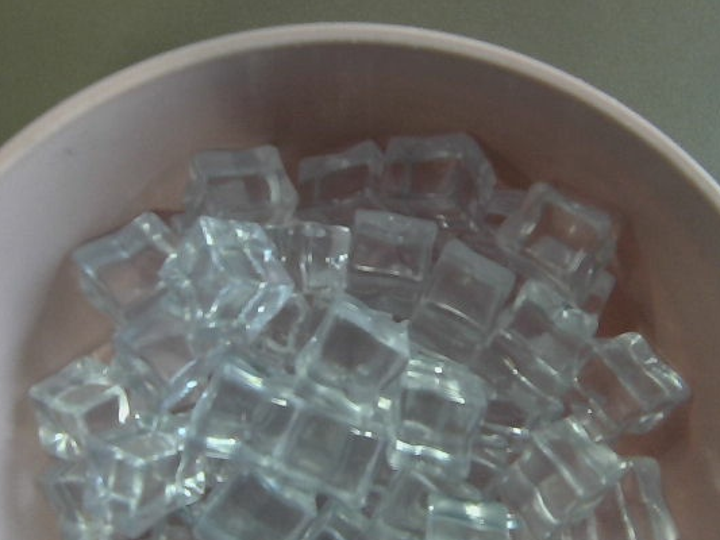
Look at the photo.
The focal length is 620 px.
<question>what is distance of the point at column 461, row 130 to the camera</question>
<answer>0.155 m</answer>
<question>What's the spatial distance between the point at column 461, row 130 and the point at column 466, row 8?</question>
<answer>0.077 m</answer>
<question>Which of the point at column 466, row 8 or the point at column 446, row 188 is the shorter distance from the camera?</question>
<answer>The point at column 446, row 188</answer>
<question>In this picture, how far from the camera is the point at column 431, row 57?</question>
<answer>0.119 m</answer>
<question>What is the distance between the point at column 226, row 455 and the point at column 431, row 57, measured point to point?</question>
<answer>0.109 m</answer>
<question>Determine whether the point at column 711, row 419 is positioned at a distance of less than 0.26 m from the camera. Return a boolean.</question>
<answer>True</answer>
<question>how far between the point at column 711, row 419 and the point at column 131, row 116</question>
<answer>0.155 m</answer>
